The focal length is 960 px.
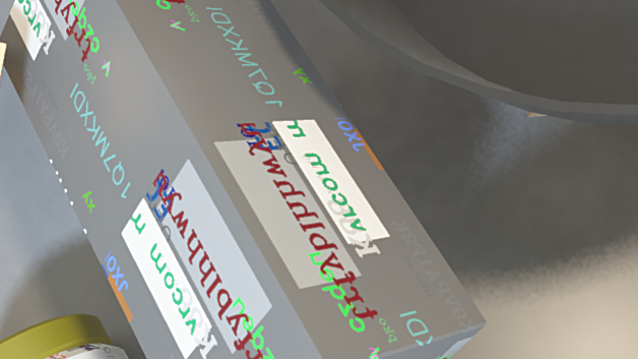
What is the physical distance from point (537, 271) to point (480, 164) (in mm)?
56

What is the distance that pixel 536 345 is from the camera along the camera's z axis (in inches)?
16.76

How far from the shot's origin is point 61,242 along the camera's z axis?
46.9cm

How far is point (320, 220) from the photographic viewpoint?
0.922 feet

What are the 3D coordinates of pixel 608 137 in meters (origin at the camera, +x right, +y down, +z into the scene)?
(0.134, -0.019, 0.447)

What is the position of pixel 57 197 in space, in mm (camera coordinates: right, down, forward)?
(-129, 9, 476)

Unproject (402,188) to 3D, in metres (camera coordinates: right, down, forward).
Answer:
(0.039, 0.004, 0.454)

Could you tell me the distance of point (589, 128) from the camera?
450mm

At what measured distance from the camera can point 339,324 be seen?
25.7 centimetres

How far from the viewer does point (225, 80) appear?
0.991 ft

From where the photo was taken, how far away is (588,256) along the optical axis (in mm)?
433

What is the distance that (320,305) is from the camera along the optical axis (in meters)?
0.258

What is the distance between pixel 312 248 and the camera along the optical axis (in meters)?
0.271
